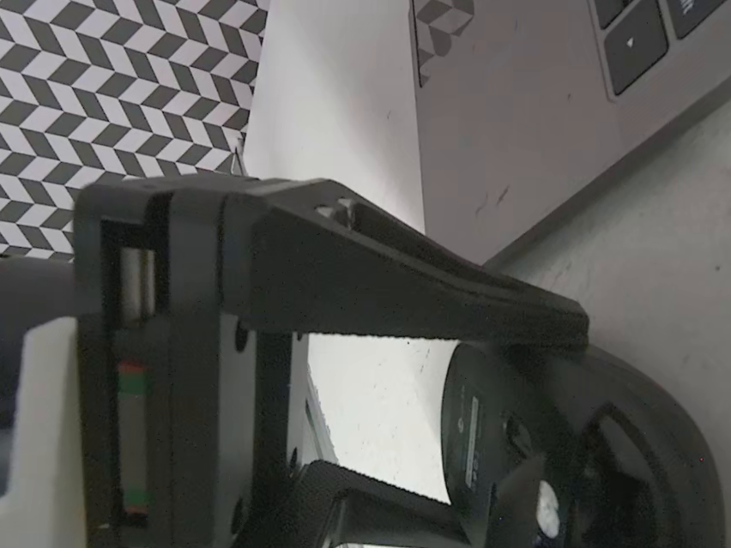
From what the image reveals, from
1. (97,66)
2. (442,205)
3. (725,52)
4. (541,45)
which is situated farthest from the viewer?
(97,66)

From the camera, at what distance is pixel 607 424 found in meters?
0.107

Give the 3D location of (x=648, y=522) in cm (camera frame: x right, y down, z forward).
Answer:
(5.2, 4.3, 10.0)

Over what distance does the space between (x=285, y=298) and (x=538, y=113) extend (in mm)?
89

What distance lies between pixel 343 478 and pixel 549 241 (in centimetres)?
8.6

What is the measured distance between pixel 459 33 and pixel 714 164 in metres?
0.112

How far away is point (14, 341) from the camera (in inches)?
5.43

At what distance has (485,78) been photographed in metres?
0.184

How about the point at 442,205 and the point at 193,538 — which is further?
the point at 442,205

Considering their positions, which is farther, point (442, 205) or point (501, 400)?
point (442, 205)

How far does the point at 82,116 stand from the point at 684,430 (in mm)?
617

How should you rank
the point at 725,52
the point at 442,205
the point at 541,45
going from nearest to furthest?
the point at 725,52 < the point at 541,45 < the point at 442,205

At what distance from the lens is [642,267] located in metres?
0.125

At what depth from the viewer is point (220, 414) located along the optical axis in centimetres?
11.9

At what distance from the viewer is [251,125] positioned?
56.1cm

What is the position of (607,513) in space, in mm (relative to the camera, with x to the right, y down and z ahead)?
(48, 43, 106)

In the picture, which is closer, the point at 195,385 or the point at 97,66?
the point at 195,385

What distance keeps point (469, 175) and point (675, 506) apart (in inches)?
4.48

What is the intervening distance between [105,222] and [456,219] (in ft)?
0.360

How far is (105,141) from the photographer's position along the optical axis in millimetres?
616

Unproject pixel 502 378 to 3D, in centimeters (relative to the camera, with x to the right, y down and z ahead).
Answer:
(3.4, 2.4, 13.6)

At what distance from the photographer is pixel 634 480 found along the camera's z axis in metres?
0.102

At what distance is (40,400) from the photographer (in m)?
0.097
